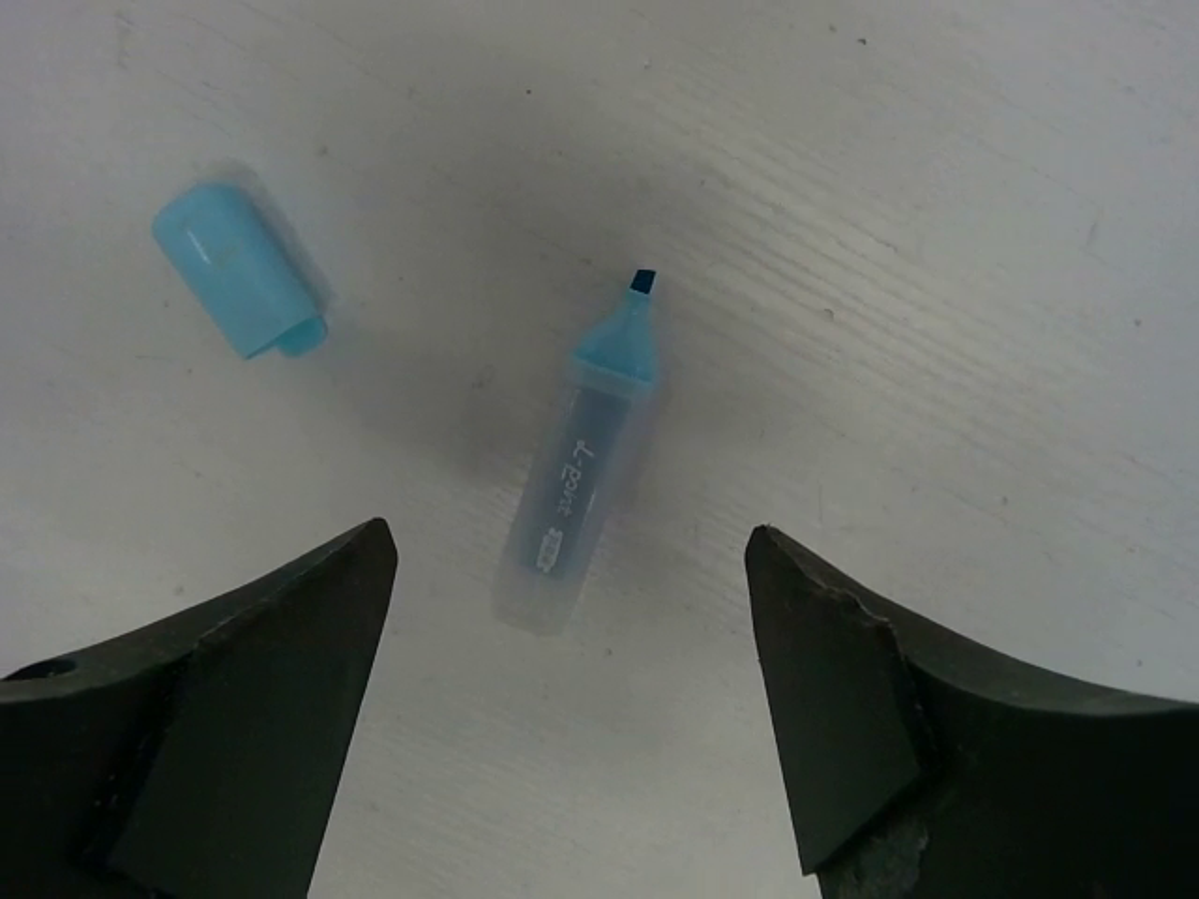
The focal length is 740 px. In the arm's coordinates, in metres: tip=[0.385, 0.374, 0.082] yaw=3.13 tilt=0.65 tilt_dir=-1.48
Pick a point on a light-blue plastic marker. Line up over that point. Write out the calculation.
Light-blue plastic marker: at (576, 472)
Where the gripper would land: (589, 483)
Error right in the picture ≈ -0.003 m
Error up in the picture ≈ 0.003 m
Picture right, in the arm's axes = (cos(yaw), sin(yaw)) = (cos(3.13), sin(3.13)) = (-1.000, 0.012)
Picture up, in the arm's axes = (-sin(yaw), cos(yaw)) = (-0.012, -1.000)
Move = error right * picture right + error up * picture up = -0.003 * (-1.000, 0.012) + 0.003 * (-0.012, -1.000) = (0.003, -0.003) m
Target = tip + move = (0.385, 0.374) + (0.003, -0.003) = (0.388, 0.371) m
Distance to move = sqrt(0.003^2 + (-0.003)^2) = 0.004 m
Lined up to begin with (within 0.02 m)? 0.004 < 0.02, so yes
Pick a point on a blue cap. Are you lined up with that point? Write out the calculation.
Blue cap: at (210, 229)
Where the gripper would land: (589, 483)
Error right in the picture ≈ -0.091 m
Error up in the picture ≈ 0.063 m
Picture right, in the arm's axes = (cos(yaw), sin(yaw)) = (cos(3.13), sin(3.13)) = (-1.000, 0.012)
Picture up, in the arm's axes = (-sin(yaw), cos(yaw)) = (-0.012, -1.000)
Move = error right * picture right + error up * picture up = -0.091 * (-1.000, 0.012) + 0.063 * (-0.012, -1.000) = (0.090, -0.064) m
Target = tip + move = (0.385, 0.374) + (0.090, -0.064) = (0.475, 0.310) m
Distance to move = sqrt(0.090^2 + (-0.064)^2) = 0.110 m
Lined up (within 0.02 m)? 0.110 >= 0.02, so no
